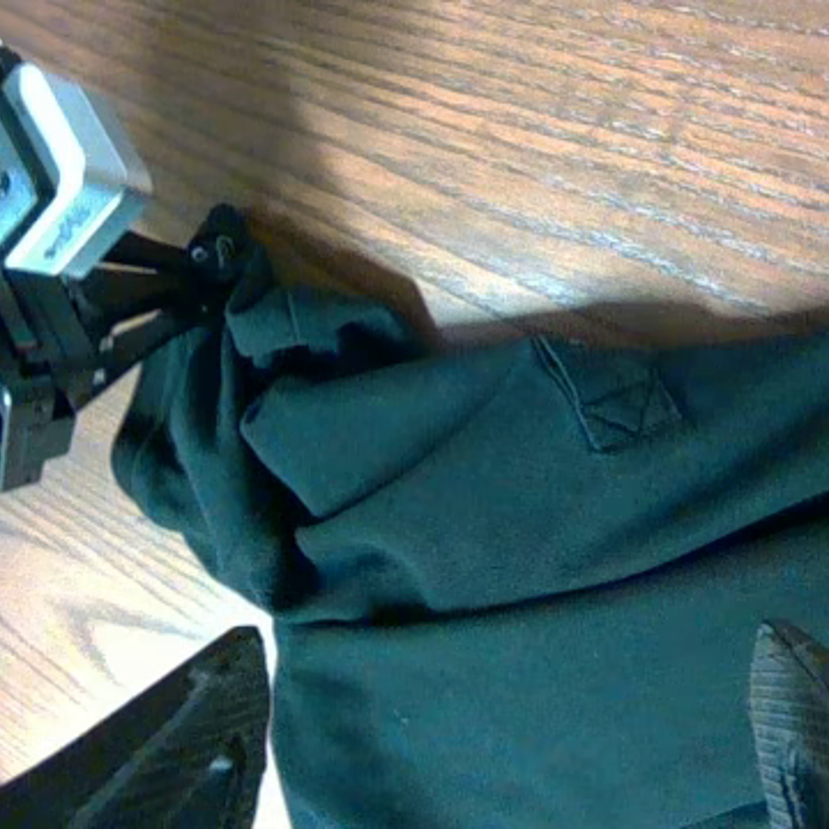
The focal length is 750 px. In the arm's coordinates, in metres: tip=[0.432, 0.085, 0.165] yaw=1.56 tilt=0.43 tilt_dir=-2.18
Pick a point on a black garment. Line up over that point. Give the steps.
Black garment: pixel (519, 521)
Spot straight below the gripper: (668, 453)
Error right in the image ≈ -0.044 m
Error up in the image ≈ -0.024 m
Image right, in the arm's axes = (cos(yaw), sin(yaw)) = (cos(1.56), sin(1.56)) = (0.011, 1.000)
Image up, in the arm's axes = (-sin(yaw), cos(yaw)) = (-1.000, 0.011)
Move = error right × image right + error up × image up = -0.044 × (0.011, 1.000) + (-0.024) × (-1.000, 0.011) = (0.024, -0.044) m
Target = tip + move = (0.432, 0.085) + (0.024, -0.044) = (0.456, 0.041) m
Distance to move = √(0.024² + (-0.044)²) = 0.050 m
Lined up before moving (within 0.02 m)? 0.050 ≥ 0.02, so no
